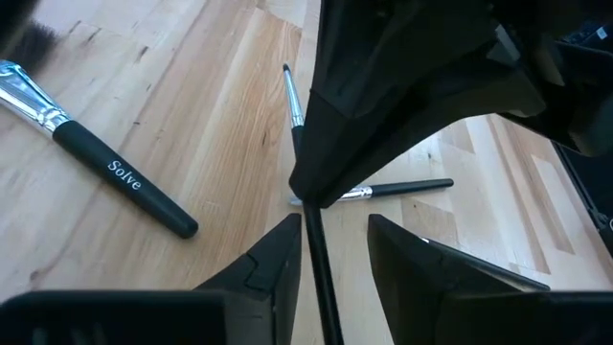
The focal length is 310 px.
Question: how far is the silver ferrule at (24,97) off the gripper centerline, left or right in inches? Use signs: + is left.
Answer: +5.3

Question: 0.9 inches forward along the gripper axis — would that still leave it short of the silver ferrule at (24,97)? Write 1 for yes and 0 for no.
Answer: 1

Question: In the robot's wrist image, does the tool tip move up or down to aim at the silver ferrule at (24,97)?
Answer: up

Question: Determine if the thin makeup brush at (390,191) is positioned left of the end effector. Write 1 for yes and 0 for no.
Answer: 0

Question: the depth at the thin makeup brush at (390,191) in inches?
Answer: 8.0

